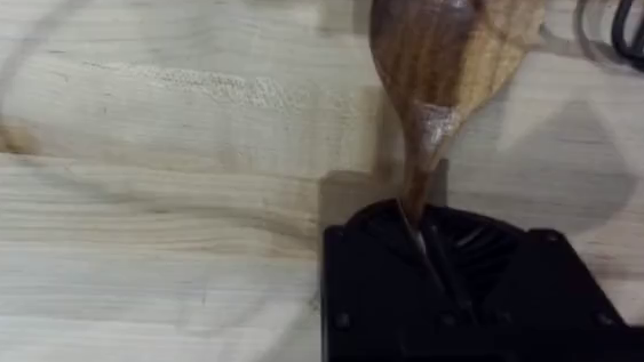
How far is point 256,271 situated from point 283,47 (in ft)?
0.37

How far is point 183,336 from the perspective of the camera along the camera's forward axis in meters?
0.23

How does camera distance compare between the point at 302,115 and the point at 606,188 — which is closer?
the point at 302,115

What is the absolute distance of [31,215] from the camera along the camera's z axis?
7.82 inches

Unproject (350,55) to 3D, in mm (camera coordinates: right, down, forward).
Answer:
(12, -55, 181)

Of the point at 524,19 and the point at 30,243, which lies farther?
the point at 30,243

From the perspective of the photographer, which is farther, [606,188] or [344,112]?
[606,188]

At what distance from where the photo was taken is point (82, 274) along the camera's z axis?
0.694ft

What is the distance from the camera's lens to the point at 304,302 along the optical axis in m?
0.23

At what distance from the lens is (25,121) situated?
0.18 meters

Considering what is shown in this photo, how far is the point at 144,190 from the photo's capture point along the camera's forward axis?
7.77 inches

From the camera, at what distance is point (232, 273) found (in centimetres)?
21.6

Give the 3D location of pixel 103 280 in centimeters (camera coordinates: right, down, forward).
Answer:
(-11.3, 5.1, 21.4)

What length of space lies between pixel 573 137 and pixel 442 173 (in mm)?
64

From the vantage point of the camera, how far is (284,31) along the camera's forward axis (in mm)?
176

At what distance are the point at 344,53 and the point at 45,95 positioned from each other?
5.18 inches

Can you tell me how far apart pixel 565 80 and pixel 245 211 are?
6.34 inches

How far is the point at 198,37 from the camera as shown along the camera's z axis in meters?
0.17

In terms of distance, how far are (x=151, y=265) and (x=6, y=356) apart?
0.10 metres

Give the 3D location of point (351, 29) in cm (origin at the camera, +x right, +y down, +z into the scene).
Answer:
(1.3, -6.5, 17.7)

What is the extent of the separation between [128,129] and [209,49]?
52 millimetres
